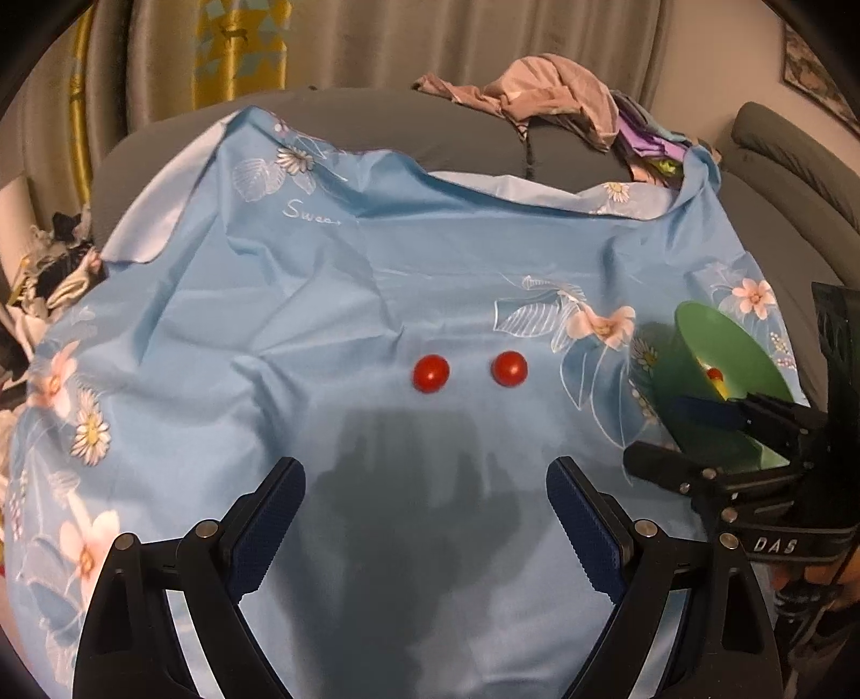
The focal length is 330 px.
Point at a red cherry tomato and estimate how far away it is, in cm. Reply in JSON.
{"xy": [509, 367], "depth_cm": 25.1}
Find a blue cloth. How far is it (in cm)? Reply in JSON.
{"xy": [306, 270], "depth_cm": 30.9}
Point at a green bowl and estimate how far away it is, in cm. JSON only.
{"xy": [709, 336], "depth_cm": 28.9}
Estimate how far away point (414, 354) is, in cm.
25.3
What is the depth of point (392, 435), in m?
0.220
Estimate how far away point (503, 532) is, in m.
0.182
